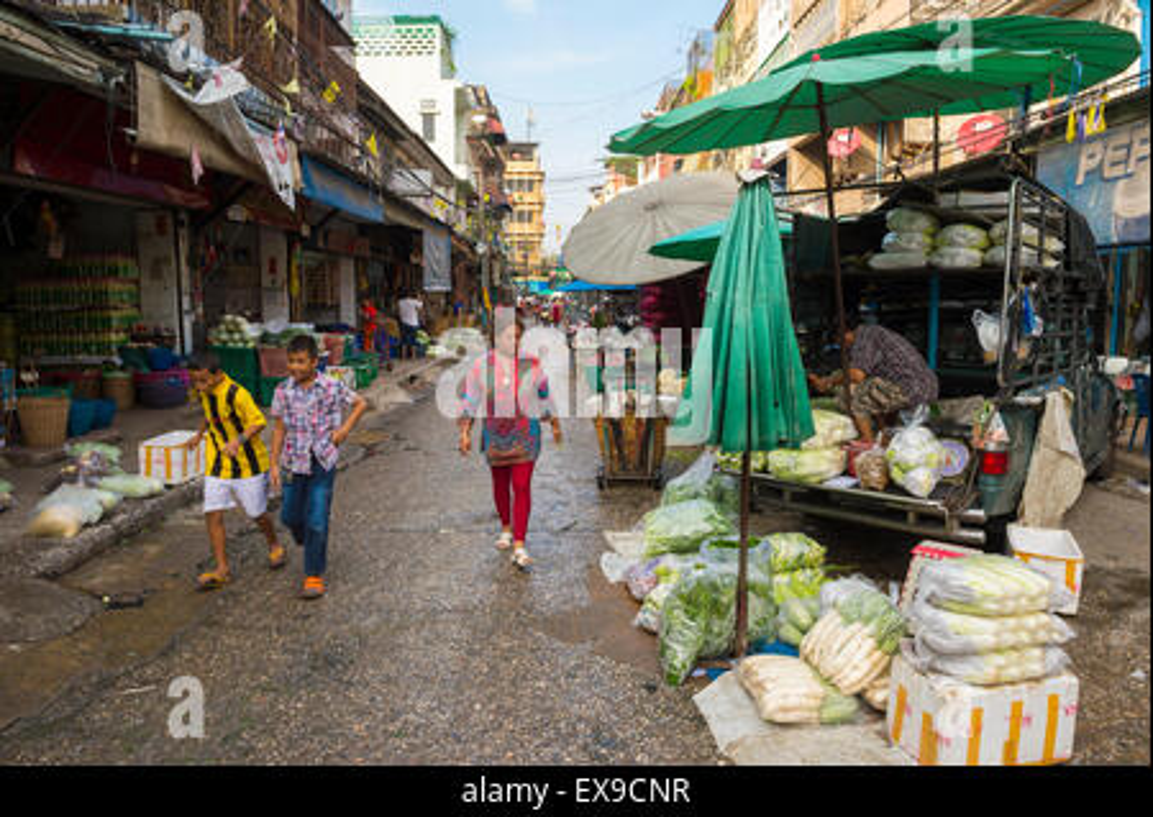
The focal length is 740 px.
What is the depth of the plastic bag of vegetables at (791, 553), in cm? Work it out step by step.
Edges: (768, 553), (826, 553)
True span ≈ 35.7 cm
Span in pixels = 826 - 768 = 58 px
Distance = focal length · true span / span in pixels = 740 · 35.7 / 58 = 455.5 cm
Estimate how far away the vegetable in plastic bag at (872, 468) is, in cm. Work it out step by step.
Edges: (875, 445), (875, 491)
True span ≈ 29.8 cm
Span in pixels = 491 - 445 = 46 px
Distance = focal length · true span / span in pixels = 740 · 29.8 / 46 = 479.4 cm
